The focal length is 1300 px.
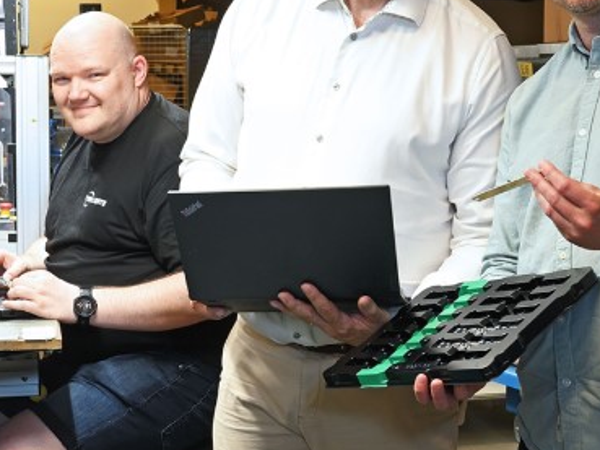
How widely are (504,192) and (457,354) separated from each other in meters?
0.38

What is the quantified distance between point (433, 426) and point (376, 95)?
59cm

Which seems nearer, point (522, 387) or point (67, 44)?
point (522, 387)

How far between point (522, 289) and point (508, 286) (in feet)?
0.14

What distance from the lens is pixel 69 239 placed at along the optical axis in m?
3.18

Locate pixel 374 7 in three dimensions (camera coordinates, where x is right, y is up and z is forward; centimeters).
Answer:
(13, 39, 234)

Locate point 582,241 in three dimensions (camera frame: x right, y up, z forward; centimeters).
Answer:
(37, -2, 168)

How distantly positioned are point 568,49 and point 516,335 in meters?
0.53

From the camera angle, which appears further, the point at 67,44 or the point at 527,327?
the point at 67,44

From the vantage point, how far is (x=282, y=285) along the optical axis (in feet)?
6.84

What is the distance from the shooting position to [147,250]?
3115 millimetres

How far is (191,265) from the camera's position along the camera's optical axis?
207 cm

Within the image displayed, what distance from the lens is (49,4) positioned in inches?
479

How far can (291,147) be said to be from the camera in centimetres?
231

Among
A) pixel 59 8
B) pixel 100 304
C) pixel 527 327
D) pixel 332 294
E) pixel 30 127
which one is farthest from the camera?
pixel 59 8

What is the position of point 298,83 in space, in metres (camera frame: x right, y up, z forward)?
(0.00, 0.25, 2.33)

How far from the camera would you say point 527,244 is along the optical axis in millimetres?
1996

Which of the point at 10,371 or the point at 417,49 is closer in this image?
the point at 417,49

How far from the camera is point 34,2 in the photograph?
479 inches

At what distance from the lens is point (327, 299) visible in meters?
2.09

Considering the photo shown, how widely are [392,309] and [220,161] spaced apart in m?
0.52

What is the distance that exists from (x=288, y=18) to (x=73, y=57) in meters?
1.12

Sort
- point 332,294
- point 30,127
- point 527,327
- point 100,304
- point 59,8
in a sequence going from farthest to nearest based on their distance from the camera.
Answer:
point 59,8
point 30,127
point 100,304
point 332,294
point 527,327
